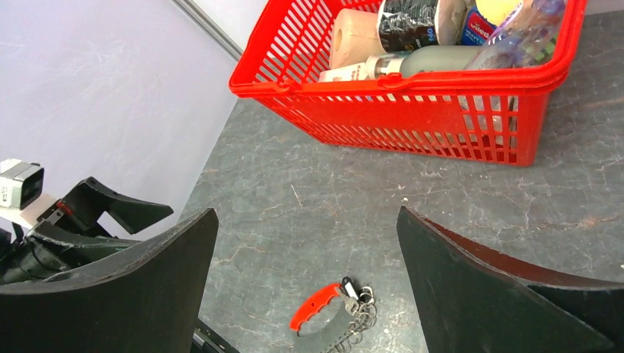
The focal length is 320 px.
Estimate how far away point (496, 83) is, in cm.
27.2
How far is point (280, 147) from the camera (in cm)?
75.3
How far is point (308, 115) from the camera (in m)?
0.525
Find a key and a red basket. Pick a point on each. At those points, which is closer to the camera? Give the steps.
Key: at (352, 304), depth ≈ 49.1 cm
Red basket: at (434, 113), depth ≈ 37.5 cm
Depths: 37.5 < 49.1
Answer: red basket
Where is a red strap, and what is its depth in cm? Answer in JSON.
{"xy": [321, 297], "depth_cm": 53.0}
